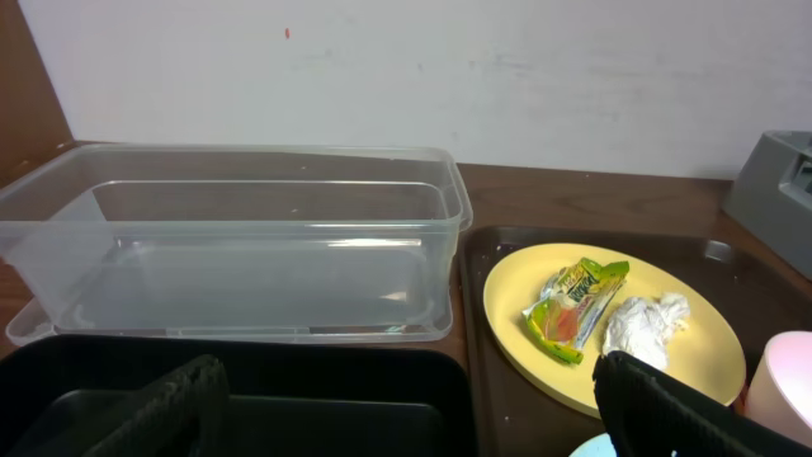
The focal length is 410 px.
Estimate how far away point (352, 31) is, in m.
0.512
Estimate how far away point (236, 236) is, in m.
0.266
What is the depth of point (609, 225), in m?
0.471
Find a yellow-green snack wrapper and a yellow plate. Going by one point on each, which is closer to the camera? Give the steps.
Yellow-green snack wrapper: at (579, 291), depth ≈ 35.4 cm
Yellow plate: at (706, 356), depth ≈ 29.8 cm
Compare the depths: 29.8 < 35.4
Answer: yellow plate
